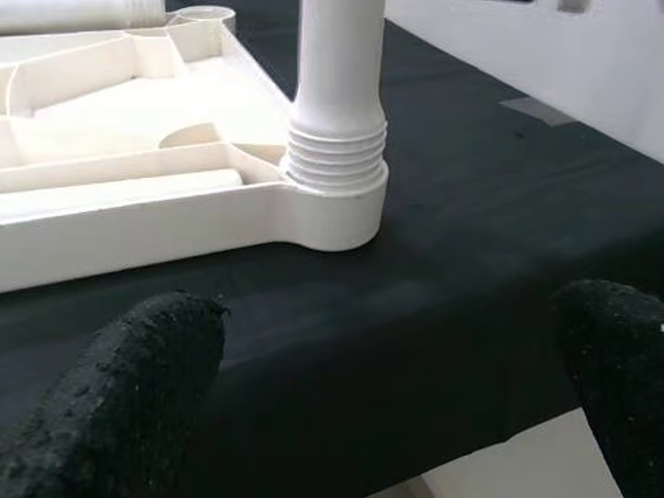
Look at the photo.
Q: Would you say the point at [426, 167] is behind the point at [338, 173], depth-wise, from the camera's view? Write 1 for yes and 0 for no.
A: 1
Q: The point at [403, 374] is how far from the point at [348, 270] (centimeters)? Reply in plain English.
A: The point at [403, 374] lies at a distance from the point at [348, 270] of about 5.7 cm.
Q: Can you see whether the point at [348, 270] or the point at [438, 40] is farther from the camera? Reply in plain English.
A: From the camera's viewpoint, the farther of the point at [348, 270] and the point at [438, 40] is the point at [438, 40].
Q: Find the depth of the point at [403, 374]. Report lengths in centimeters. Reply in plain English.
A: From the lens, the point at [403, 374] is about 26.0 cm away.
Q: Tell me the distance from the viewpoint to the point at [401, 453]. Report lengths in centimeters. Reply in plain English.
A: Seen from the camera, the point at [401, 453] lies at a depth of 27.8 cm.
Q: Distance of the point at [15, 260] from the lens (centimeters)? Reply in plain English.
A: In this image, the depth of the point at [15, 260] is roughly 24.7 cm.
